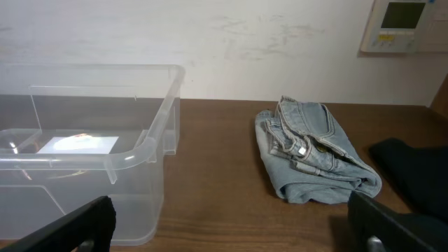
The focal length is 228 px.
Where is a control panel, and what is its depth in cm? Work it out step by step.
Position in the image: (405, 26)
Edges: (367, 26), (426, 26)
Span in the image = 426 - 367 = 59 px
Physical span ~ 14.0 cm
Depth = focal length * physical span / span in the image = 228 * 14.0 / 59 = 54.1 cm
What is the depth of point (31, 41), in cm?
56.3
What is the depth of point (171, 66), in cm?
40.1
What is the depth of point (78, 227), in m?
0.073
